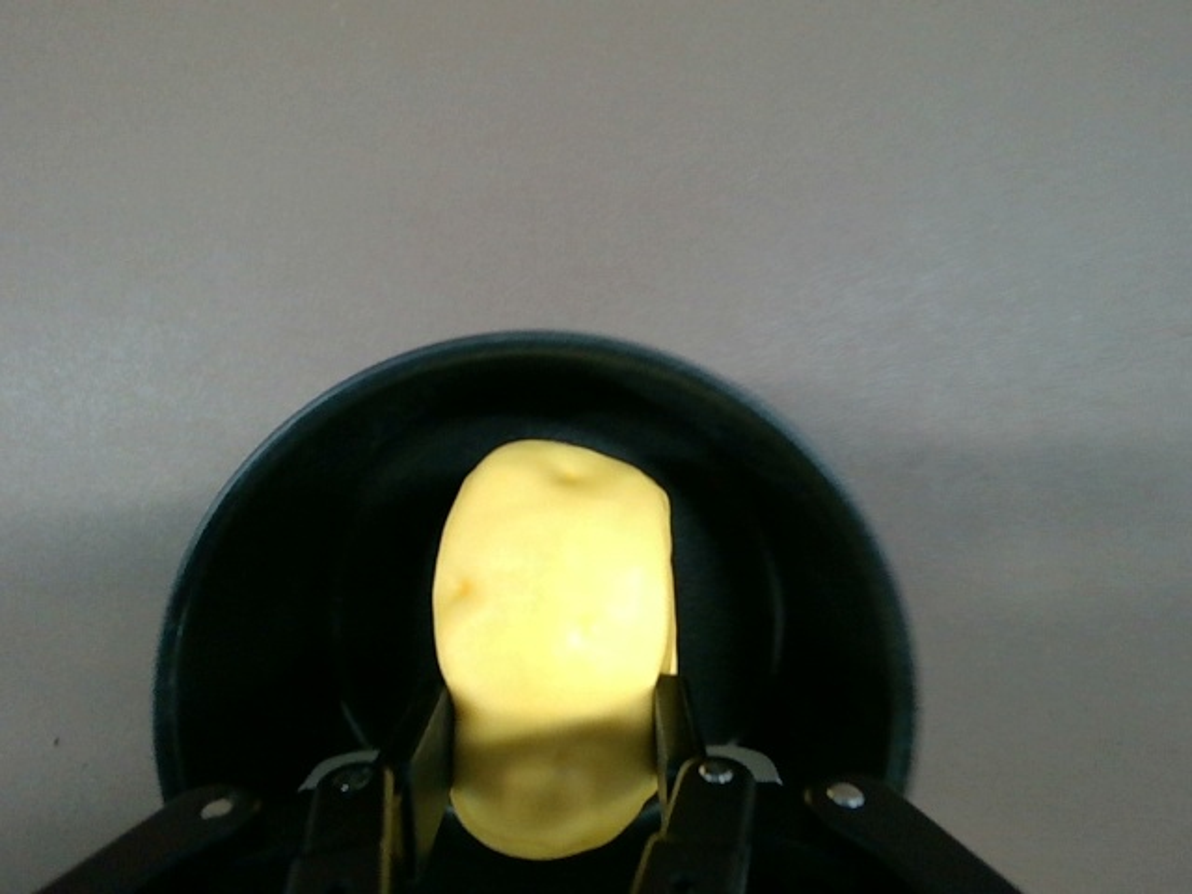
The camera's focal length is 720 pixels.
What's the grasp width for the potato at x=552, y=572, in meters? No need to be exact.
Around 0.05 meters, I'd say.
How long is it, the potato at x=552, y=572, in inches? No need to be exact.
Around 3 inches, longest side.
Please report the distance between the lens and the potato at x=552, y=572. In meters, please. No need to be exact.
Around 0.15 meters.
